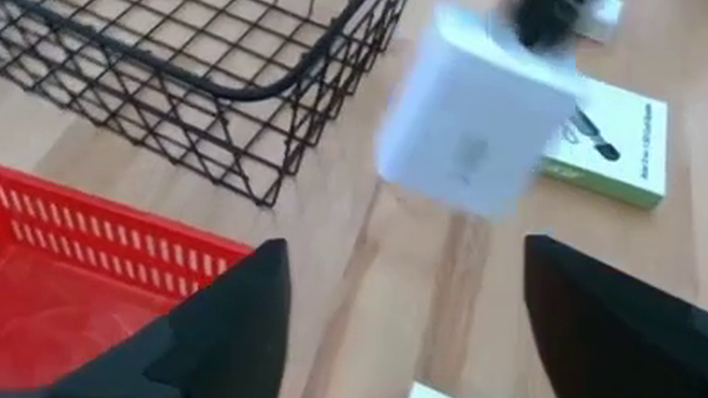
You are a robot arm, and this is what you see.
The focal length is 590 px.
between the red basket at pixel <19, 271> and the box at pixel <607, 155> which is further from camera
the box

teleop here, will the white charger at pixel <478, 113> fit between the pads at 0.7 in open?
no

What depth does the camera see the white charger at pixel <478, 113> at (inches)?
about 5.8 in

